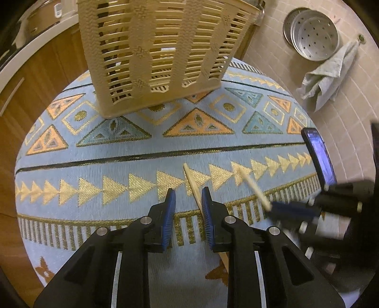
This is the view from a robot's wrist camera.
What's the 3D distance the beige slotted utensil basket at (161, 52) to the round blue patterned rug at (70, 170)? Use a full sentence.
The estimated distance from the round blue patterned rug at (70, 170) to the beige slotted utensil basket at (161, 52) is 14.9 centimetres.
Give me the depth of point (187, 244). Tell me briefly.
Point (187, 244) has a depth from the camera of 11.4 centimetres.
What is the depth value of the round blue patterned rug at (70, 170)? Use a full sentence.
From where the picture was taken, the round blue patterned rug at (70, 170) is about 11.5 centimetres away.
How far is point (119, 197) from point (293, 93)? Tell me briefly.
From point (119, 197) to point (293, 93) it is 76.4 centimetres.
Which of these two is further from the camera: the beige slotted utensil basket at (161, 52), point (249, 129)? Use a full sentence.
Seen from the camera, of the beige slotted utensil basket at (161, 52) and point (249, 129) the further one is point (249, 129).
